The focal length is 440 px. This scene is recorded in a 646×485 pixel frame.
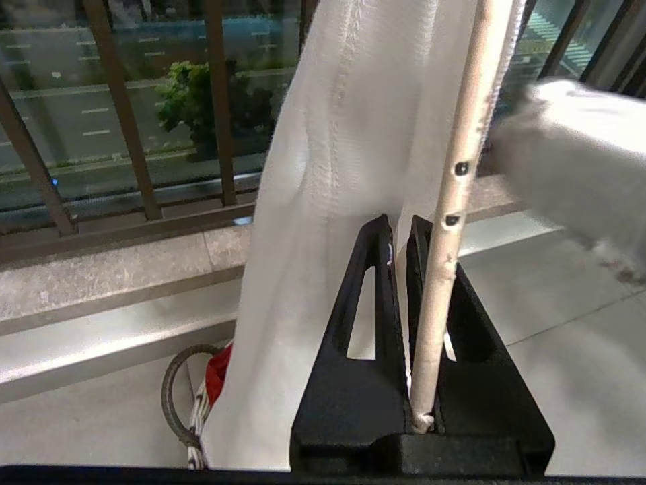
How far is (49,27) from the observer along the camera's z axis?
0.570 meters

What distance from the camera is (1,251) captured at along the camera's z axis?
73.1 centimetres

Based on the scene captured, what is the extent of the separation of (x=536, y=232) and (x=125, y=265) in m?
1.071

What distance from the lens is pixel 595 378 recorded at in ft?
3.464

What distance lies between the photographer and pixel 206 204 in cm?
83.5

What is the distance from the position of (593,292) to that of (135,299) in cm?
121.6

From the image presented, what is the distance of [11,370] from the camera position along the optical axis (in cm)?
84.0

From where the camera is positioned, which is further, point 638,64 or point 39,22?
point 638,64

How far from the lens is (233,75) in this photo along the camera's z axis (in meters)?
0.700

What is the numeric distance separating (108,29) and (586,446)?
120.7 centimetres

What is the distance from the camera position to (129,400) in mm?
913

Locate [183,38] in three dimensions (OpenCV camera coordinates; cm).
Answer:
(-19.5, -28.7, 63.3)

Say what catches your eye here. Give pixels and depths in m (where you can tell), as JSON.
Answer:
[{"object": "dark barred balcony railing", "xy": [124, 114], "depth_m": 0.662}, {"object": "stone ledge", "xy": [64, 296], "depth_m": 0.746}, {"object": "red cloth", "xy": [219, 367]}, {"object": "garment", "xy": [333, 188]}]

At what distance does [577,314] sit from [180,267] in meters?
1.055

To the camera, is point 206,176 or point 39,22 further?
point 206,176

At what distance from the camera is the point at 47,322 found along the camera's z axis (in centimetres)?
75.1

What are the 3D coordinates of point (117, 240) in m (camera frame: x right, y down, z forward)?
(-0.357, -0.004, 0.794)

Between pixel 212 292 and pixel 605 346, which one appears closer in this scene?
pixel 212 292
